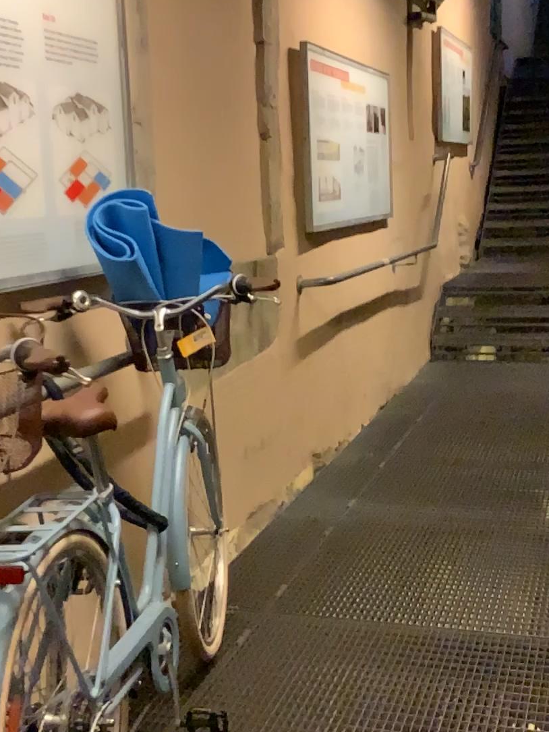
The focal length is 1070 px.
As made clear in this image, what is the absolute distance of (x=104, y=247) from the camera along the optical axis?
2.76 metres

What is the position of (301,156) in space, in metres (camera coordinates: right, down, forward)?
(0.13, -0.97, 4.91)

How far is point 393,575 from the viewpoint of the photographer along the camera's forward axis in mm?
3600

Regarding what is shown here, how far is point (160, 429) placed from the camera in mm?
2687

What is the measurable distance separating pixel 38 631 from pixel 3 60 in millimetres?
1370

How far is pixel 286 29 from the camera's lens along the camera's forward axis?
4741 mm

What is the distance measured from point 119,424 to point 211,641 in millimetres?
771

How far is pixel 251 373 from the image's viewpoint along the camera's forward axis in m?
4.45

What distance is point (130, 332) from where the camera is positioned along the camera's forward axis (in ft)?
8.84

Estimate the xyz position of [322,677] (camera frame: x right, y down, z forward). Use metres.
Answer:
(0.13, 0.84, 2.93)

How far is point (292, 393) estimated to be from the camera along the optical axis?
4785 millimetres

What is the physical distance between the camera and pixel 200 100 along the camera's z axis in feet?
13.5

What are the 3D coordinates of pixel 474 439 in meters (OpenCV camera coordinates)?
(0.92, 0.34, 4.93)

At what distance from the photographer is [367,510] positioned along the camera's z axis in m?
4.21
